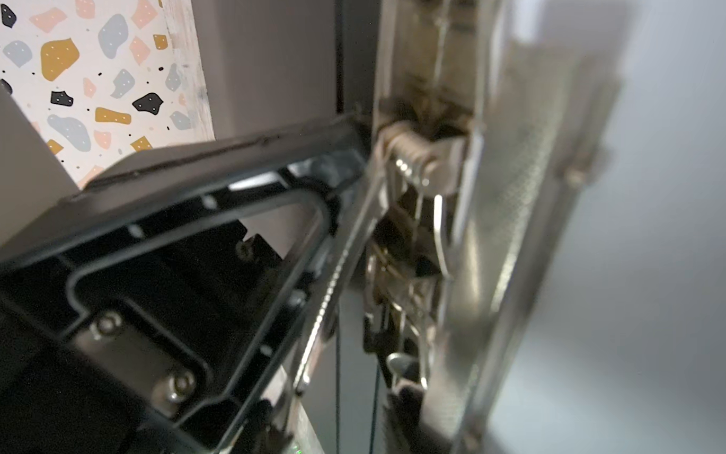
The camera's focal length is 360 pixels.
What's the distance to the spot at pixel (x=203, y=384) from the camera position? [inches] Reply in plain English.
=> The spot at pixel (x=203, y=384) sits about 3.2in away.
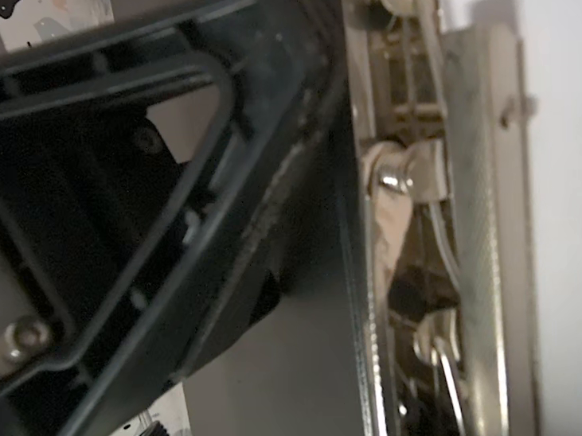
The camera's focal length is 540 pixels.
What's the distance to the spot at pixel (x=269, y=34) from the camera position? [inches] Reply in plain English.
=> The spot at pixel (x=269, y=34) sits about 3.0in away.
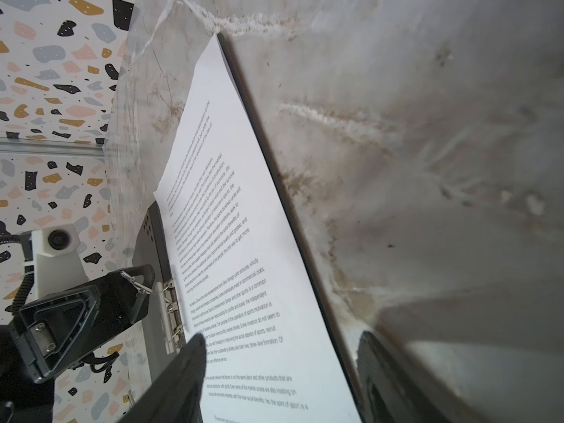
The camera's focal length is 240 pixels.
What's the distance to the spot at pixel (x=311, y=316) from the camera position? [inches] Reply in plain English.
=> The spot at pixel (x=311, y=316) sits about 4.7in away.
